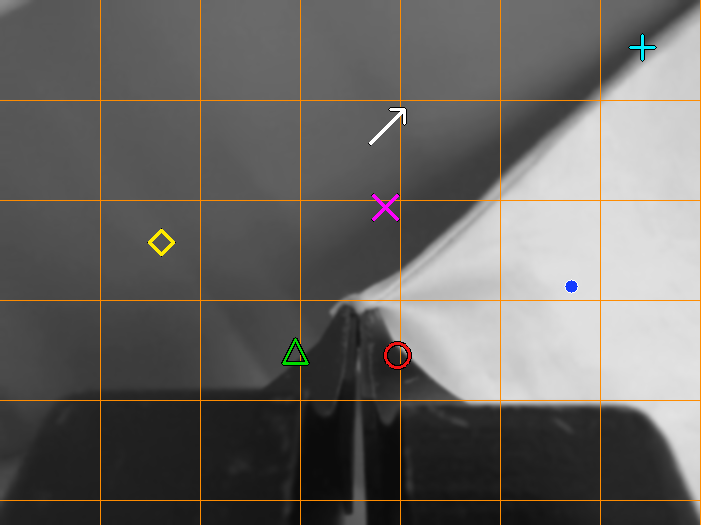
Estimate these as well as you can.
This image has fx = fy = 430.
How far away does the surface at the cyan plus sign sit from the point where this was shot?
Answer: 266 millimetres
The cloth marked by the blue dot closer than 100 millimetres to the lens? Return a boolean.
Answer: false
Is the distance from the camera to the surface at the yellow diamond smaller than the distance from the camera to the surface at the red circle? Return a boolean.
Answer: false
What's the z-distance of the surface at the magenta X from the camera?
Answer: 242 millimetres
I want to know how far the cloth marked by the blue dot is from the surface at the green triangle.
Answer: 163 millimetres
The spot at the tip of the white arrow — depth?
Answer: 245 millimetres
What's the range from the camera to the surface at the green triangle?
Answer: 233 millimetres
